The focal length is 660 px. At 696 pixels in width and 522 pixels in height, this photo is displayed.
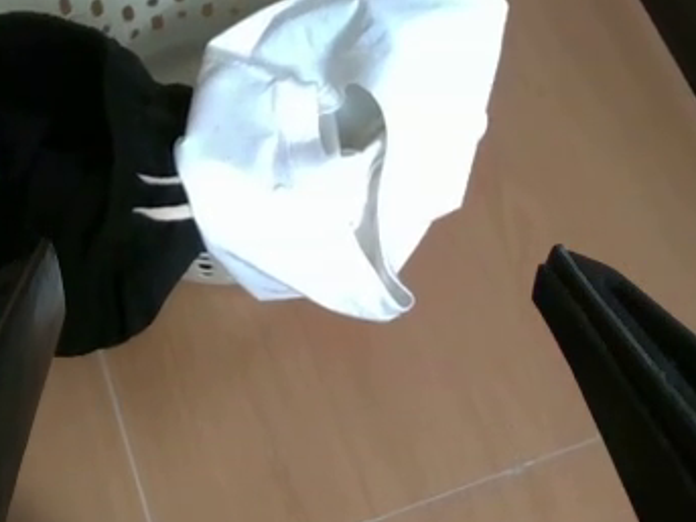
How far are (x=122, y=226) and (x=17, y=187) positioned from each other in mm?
97

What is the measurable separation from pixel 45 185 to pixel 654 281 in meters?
0.720

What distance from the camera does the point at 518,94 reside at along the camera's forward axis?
93.3 centimetres

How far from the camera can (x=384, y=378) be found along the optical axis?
29.53 inches

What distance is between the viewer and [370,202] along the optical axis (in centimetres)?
44.0

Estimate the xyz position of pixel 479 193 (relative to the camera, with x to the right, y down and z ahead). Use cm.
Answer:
(16.3, -8.2, 86.4)

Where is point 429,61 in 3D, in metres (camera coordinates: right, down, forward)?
(0.050, -0.126, 0.436)

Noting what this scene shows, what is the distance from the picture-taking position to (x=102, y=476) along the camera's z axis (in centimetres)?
66.2

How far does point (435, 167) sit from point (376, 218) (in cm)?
6.0

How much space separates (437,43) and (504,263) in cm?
43.9

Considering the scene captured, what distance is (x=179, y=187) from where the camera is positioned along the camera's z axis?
0.387 metres

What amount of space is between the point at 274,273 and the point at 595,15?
0.793 m

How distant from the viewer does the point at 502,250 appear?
0.837 m

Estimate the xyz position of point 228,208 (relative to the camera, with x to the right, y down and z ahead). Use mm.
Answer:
(-73, -32, 397)

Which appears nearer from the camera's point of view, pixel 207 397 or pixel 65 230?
pixel 65 230

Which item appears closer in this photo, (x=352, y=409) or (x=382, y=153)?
(x=382, y=153)

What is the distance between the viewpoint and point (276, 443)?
0.703m

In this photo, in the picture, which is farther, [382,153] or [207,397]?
[207,397]

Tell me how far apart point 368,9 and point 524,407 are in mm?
488

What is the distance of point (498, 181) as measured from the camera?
2.872ft

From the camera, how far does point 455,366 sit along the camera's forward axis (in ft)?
2.525
